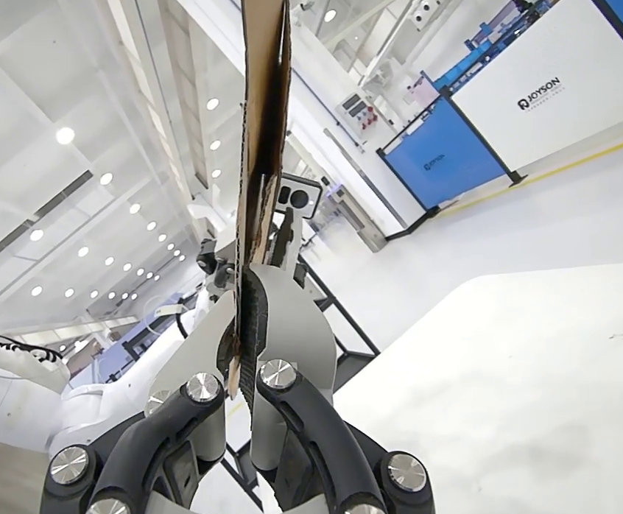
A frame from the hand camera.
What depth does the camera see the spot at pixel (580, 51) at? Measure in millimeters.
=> Its depth is about 2570 millimeters.
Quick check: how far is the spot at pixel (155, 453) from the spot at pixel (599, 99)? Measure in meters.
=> That's roughly 3.512 meters.
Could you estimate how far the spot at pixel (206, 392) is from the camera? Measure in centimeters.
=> It's 8.0 centimeters away.
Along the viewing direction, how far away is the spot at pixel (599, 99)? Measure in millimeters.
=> It's roughly 2682 millimeters from the lens.
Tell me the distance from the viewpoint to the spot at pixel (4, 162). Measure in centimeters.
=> Roughly 336.7 centimeters.
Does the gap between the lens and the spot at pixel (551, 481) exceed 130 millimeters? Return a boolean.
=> True
